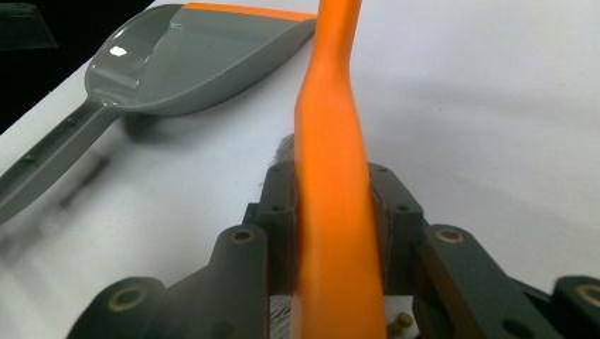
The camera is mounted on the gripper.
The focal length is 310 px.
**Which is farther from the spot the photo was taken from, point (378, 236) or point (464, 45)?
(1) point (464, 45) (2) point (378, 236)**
1

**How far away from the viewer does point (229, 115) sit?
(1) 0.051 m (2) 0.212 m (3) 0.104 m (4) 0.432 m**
2

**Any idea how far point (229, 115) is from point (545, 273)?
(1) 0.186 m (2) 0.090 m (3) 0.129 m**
1

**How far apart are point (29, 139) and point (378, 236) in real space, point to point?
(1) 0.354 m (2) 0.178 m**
1

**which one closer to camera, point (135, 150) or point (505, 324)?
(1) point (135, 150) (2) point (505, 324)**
2

